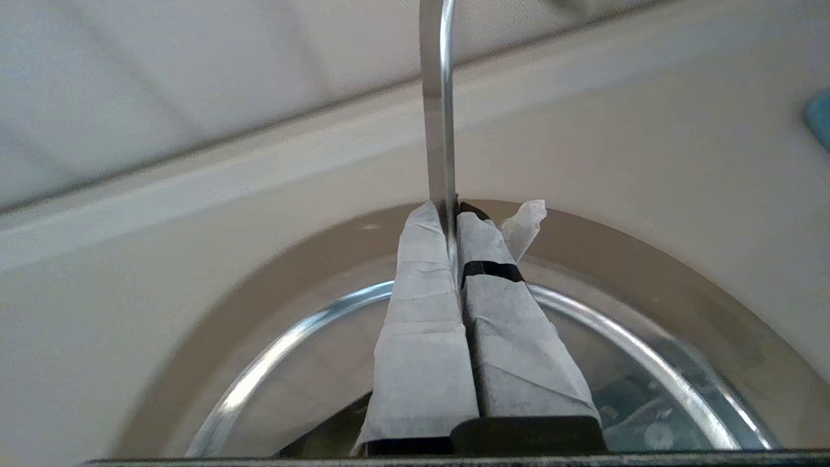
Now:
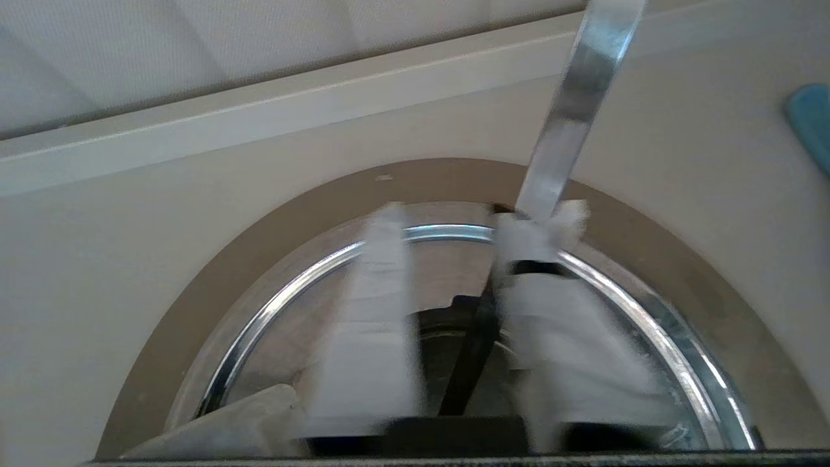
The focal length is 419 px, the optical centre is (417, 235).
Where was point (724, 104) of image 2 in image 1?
[734, 117]
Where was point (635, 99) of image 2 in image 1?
[634, 120]
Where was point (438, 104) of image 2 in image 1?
[422, 143]
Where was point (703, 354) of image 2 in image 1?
[738, 408]
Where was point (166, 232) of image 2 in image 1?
[148, 299]
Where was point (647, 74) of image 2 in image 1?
[644, 93]
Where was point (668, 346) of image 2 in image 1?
[695, 401]
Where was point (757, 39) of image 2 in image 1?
[763, 44]
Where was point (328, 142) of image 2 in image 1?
[310, 192]
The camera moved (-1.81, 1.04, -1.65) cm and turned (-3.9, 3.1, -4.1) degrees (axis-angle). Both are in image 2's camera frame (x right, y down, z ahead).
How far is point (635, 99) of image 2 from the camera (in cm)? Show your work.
Same point in image 1: (634, 120)
Lens distortion: small
Corrected for the turn = (634, 120) rotated by (3.9, -3.1, 4.1) degrees = (618, 107)
Disparity in x = 618 − 635 = -17 px
Pixels from centre = 618 − 417 = 201 px
Depth = (focal length × move right − pixels from centre × move ahead) / disparity = (419 × (-1.81) − 201 × (-1.65)) / (-17) = (-758.39 − (-331.65)) / (-17) = -426.74 / (-17) = 25.1 cm
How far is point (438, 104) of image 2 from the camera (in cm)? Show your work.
Same point in image 1: (422, 143)
Lens distortion: small
Corrected for the turn = (422, 143) rotated by (3.9, -3.1, 4.1) degrees = (407, 112)
Disparity in x = 407 − 438 = -31 px
Pixels from centre = 407 − 417 = -10 px
Depth = (focal length × move right − pixels from centre × move ahead) / disparity = (419 × (-1.81) − (-10) × (-1.65)) / (-31) = (-758.39 − 16.5) / (-31) = -774.89 / (-31) = 25.0 cm
